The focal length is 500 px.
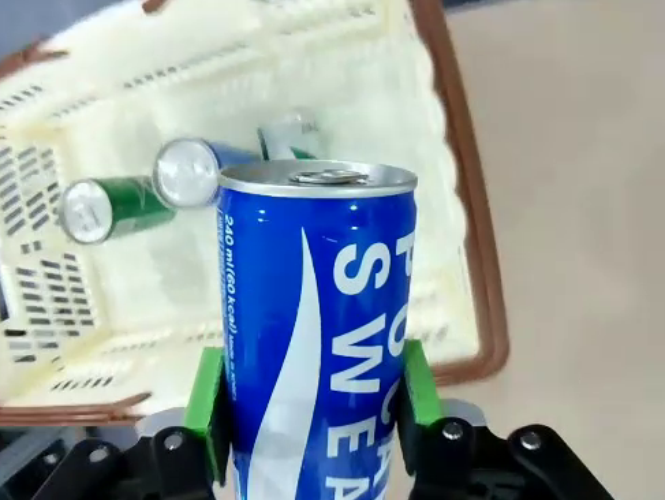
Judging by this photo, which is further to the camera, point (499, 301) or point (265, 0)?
point (265, 0)

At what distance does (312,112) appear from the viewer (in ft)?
1.445

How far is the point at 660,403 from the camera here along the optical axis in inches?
17.48

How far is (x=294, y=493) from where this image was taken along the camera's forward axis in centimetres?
12.1

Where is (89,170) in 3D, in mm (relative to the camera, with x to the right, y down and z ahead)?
(-256, -84, 475)

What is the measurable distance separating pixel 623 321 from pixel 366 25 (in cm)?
37.6

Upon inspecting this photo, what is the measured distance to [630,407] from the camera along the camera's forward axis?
1.473ft

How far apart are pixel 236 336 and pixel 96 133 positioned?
43.9 cm

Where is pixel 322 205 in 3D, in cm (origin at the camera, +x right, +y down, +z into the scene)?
(-0.2, -0.9, 10.2)

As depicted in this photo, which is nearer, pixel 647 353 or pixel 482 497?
pixel 482 497

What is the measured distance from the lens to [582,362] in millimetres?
448

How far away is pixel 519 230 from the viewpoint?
436 millimetres

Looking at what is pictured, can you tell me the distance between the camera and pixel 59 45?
0.260 meters

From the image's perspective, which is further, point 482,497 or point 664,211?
point 664,211

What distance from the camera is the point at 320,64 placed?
0.432 meters

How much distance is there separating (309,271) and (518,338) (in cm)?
40.2

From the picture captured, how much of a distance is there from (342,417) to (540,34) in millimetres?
417
